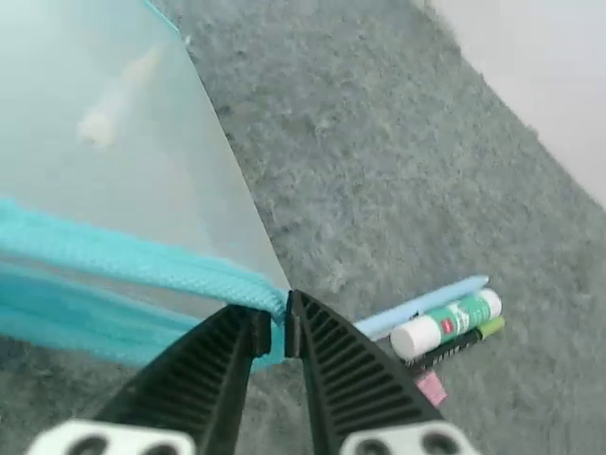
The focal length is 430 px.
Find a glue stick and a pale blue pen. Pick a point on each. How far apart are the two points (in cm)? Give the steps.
Glue stick: at (438, 326), depth ≈ 24.7 cm
Pale blue pen: at (377, 326), depth ≈ 24.2 cm
Offset in the image plane ≈ 3.6 cm
Depth offset = 24.7 - 24.2 = 0.5 cm
Distance = sqrt(offset in the image plane^2 + depth offset^2) = sqrt(3.6^2 + 0.5^2) = 3.6 cm
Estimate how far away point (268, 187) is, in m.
0.256
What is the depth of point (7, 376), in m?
0.170
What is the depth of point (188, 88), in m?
0.256
